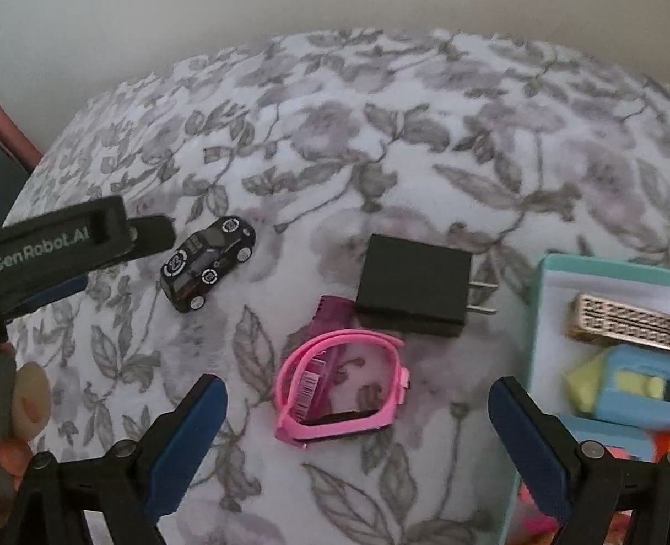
Find the distance between pixel (158, 472) and the camera. [cm]
roughly 6.2 centimetres

which of pixel (83, 191) and pixel (288, 520) does the camera see from farther away
pixel (83, 191)

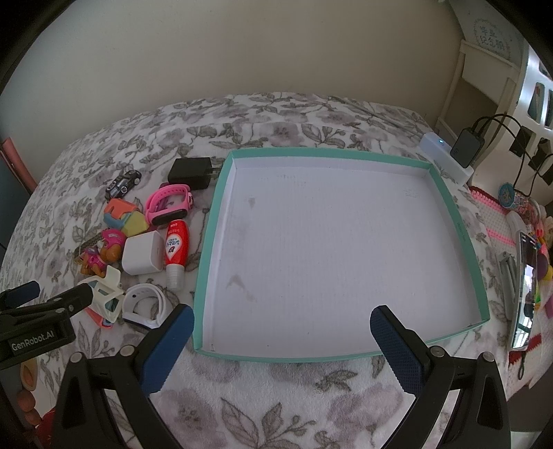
Find the distance between pixel (266, 253) and the camera. [cm]
roughly 20.9 centimetres

which of pixel (213, 314) and pixel (277, 260) does the camera see from farther away
pixel (277, 260)

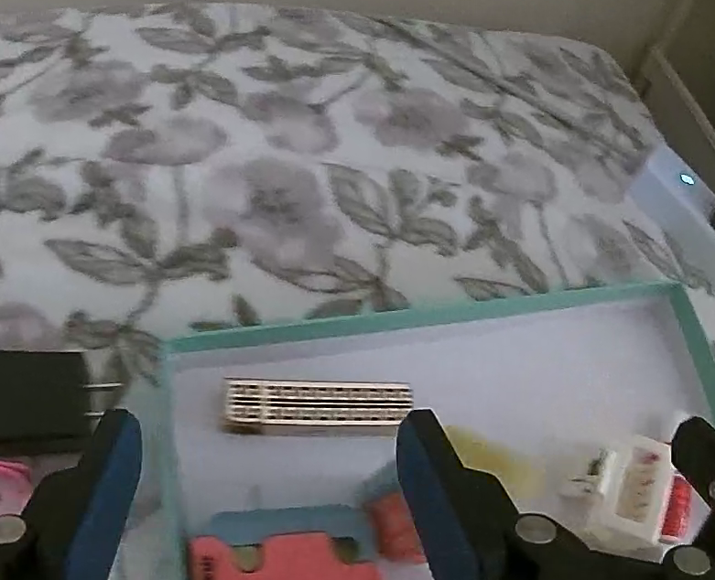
Find the distance between pixel (338, 271) and the camera. [cm]
roughly 28.7 centimetres

which of pixel (269, 20) and pixel (336, 413) does the camera see from farther away
pixel (269, 20)

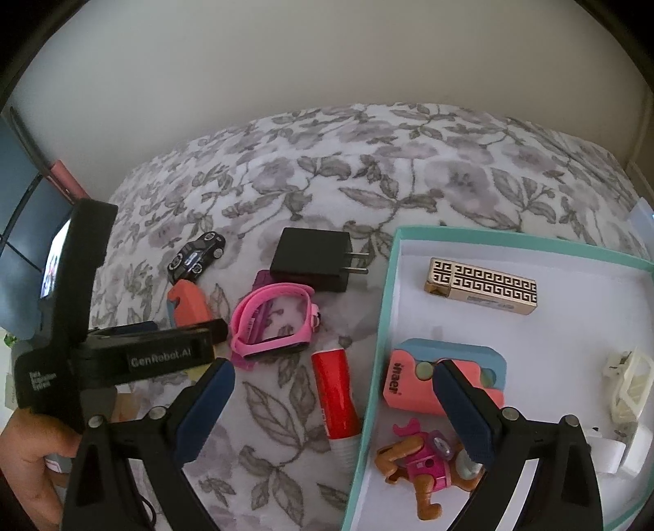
Find the distance between pixel (509, 366) and the camera. [cm]
roughly 12.5 centimetres

which of pixel (257, 453) and pixel (260, 168) does the camera see from farther away
pixel (260, 168)

